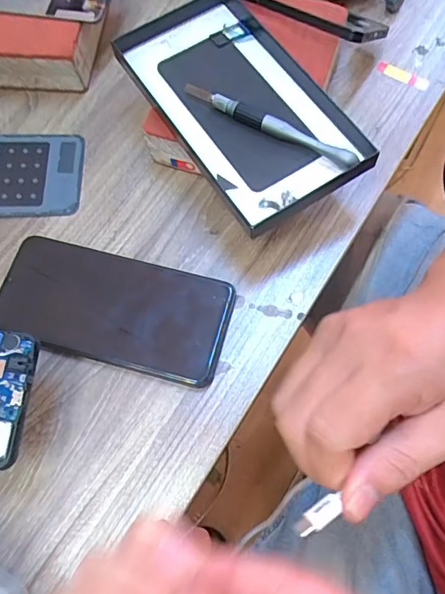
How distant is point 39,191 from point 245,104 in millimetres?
174

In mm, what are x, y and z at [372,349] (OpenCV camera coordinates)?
(68, 24, 213)

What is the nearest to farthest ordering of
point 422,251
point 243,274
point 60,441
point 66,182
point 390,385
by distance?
point 390,385 → point 60,441 → point 243,274 → point 66,182 → point 422,251

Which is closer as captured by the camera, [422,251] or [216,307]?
[216,307]

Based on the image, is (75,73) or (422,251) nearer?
(75,73)

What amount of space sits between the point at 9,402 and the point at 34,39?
29.2 centimetres

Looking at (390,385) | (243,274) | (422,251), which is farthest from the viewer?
(422,251)

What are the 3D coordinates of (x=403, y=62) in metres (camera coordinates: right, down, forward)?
(0.155, -0.201, 0.403)

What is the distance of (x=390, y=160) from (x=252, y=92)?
0.121 meters

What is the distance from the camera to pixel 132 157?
0.384 meters

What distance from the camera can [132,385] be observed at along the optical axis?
1.040 ft

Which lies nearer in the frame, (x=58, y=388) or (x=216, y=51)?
(x=58, y=388)

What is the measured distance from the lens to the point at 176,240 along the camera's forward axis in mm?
355

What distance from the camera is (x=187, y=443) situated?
11.93 inches

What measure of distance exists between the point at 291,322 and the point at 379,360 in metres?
0.119

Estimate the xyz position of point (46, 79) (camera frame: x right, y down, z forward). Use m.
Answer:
(-0.148, -0.183, 0.399)

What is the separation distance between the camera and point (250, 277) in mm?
341

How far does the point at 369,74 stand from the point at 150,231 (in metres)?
0.237

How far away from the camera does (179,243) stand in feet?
1.159

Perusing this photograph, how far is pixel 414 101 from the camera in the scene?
387 millimetres

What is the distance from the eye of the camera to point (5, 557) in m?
0.284

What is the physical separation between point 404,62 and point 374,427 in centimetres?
33.7

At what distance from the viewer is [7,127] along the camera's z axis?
1.302ft
